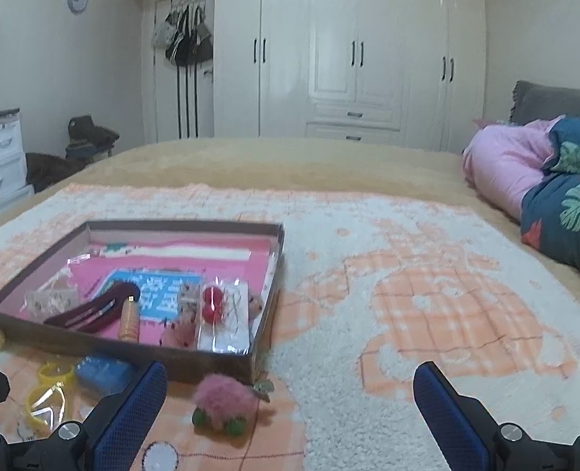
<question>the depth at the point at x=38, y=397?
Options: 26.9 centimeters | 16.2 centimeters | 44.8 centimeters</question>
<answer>16.2 centimeters</answer>
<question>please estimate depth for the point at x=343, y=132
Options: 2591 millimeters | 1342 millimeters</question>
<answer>2591 millimeters</answer>
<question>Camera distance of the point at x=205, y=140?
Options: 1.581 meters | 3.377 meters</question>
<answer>1.581 meters</answer>
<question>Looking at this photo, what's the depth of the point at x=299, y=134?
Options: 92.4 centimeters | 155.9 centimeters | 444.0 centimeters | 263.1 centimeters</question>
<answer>263.1 centimeters</answer>
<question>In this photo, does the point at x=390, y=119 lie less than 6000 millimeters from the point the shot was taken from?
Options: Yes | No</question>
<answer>Yes</answer>
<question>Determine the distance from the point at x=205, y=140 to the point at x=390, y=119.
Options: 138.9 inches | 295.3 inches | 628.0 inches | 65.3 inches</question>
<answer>65.3 inches</answer>
